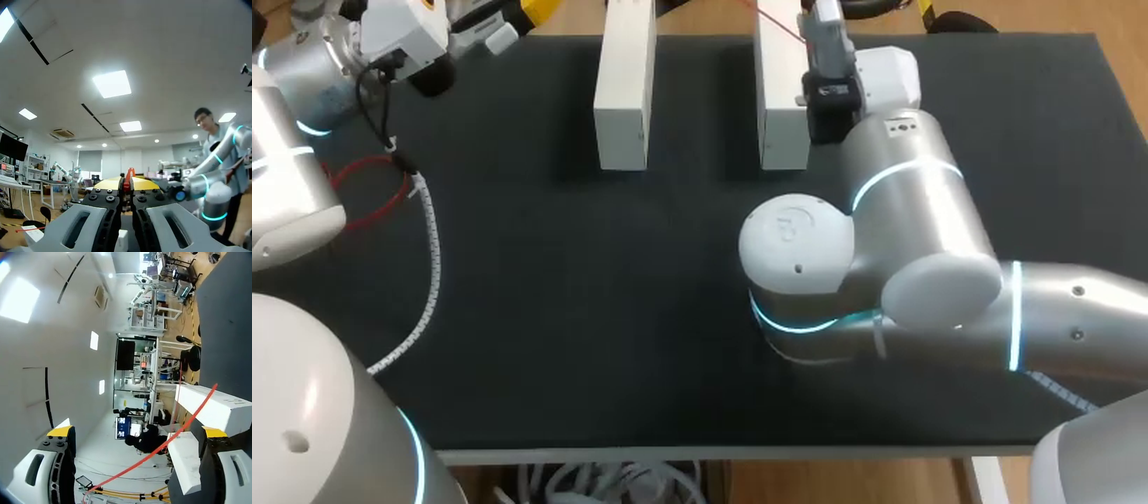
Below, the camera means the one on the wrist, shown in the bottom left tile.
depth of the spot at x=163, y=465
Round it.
2.05 m
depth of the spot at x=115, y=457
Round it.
2.47 m
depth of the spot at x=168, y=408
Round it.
3.19 m
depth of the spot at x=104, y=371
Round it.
5.04 m
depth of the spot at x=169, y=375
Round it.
2.99 m
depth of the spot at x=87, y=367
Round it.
3.36 m
